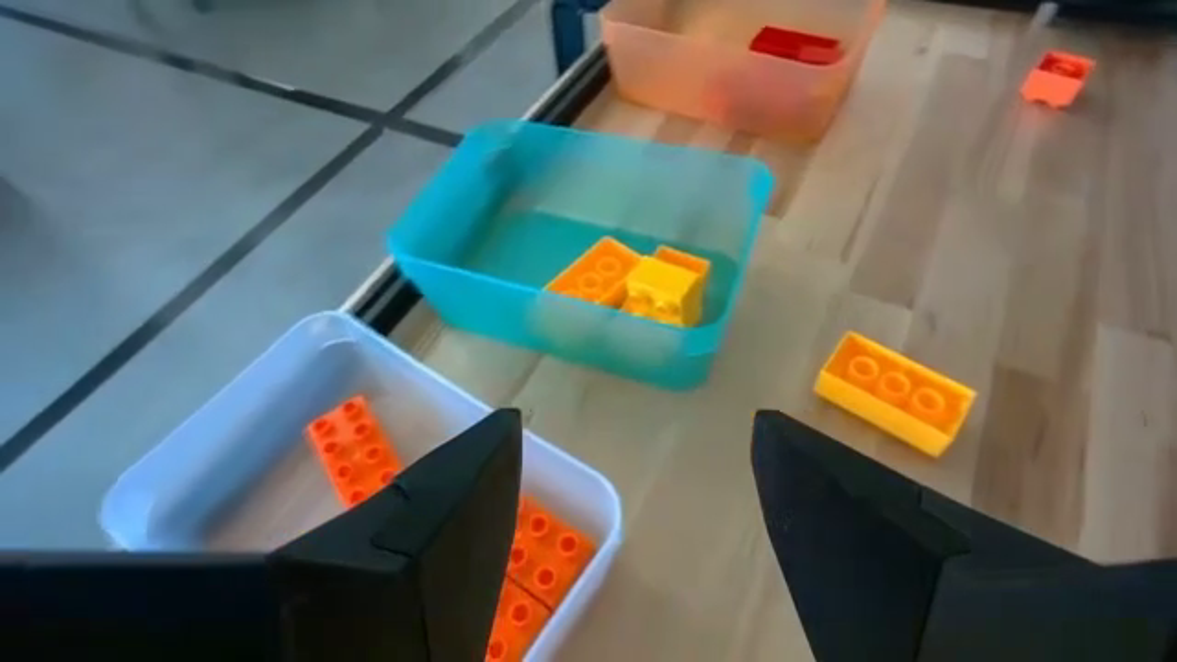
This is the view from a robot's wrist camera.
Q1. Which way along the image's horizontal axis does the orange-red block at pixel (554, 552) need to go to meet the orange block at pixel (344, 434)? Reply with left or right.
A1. Left.

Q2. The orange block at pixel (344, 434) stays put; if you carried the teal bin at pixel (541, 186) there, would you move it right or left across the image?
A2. Left.

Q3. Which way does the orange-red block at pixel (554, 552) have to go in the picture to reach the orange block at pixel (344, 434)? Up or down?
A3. Up.

